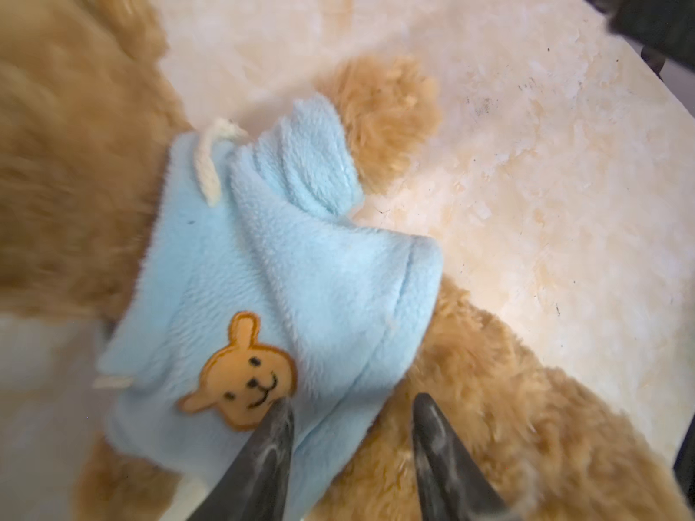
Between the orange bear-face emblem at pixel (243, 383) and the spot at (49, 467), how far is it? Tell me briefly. About 130 mm, straight-line.
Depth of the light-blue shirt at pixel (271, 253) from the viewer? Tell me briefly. Looks like 91 mm.
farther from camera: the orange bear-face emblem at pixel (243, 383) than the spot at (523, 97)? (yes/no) No.
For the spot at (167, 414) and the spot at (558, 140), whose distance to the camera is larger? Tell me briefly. The spot at (558, 140) is the more distant one.
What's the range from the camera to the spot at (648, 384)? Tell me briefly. Around 235 mm.
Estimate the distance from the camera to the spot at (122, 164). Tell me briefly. Roughly 95 mm from the viewpoint.
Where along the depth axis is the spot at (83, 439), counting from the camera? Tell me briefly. It's roughly 149 mm from the lens.
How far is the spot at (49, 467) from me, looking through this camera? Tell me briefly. 144 mm, roughly.
